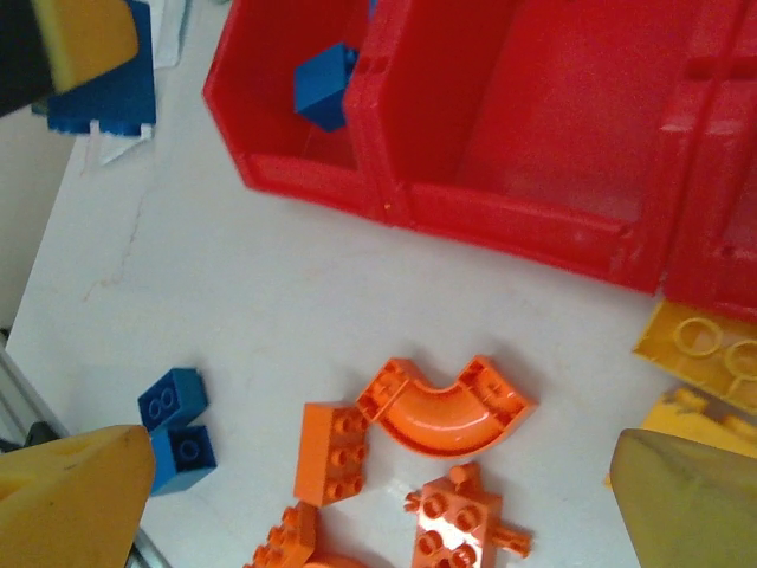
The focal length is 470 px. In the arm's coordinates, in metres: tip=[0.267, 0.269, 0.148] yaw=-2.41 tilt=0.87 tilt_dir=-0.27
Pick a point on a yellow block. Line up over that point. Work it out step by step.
Yellow block: pixel (707, 349)
Where the gripper would land: (547, 420)
Error right in the image ~ 0.062 m
Error up in the image ~ 0.027 m
Image right, in the arm's axes = (cos(yaw), sin(yaw)) = (cos(-2.41), sin(-2.41)) = (-0.744, -0.668)
Image up, in the arm's axes = (-sin(yaw), cos(yaw)) = (0.668, -0.744)
Move = error right * image right + error up * image up = 0.062 * (-0.744, -0.668) + 0.027 * (0.668, -0.744) = (-0.028, -0.062) m
Target = tip + move = (0.267, 0.269) + (-0.028, -0.062) = (0.239, 0.207) m
Length of the move = sqrt((-0.028)**2 + (-0.062)**2) = 0.068 m
Lined up already (within 0.02 m)? 0.068 >= 0.02, so no
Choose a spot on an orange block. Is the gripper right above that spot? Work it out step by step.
Orange block: pixel (332, 443)
Where the gripper would land: (547, 420)
Error right in the image ~ -0.098 m
Error up in the image ~ -0.013 m
Image right, in the arm's axes = (cos(yaw), sin(yaw)) = (cos(-2.41), sin(-2.41)) = (-0.744, -0.668)
Image up, in the arm's axes = (-sin(yaw), cos(yaw)) = (0.668, -0.744)
Move = error right * image right + error up * image up = -0.098 * (-0.744, -0.668) + (-0.013) * (0.668, -0.744) = (0.064, 0.075) m
Target = tip + move = (0.267, 0.269) + (0.064, 0.075) = (0.331, 0.344) m
Length of the move = sqrt(0.064**2 + 0.075**2) = 0.099 m
Lined up (within 0.02 m)? 0.099 >= 0.02, so no
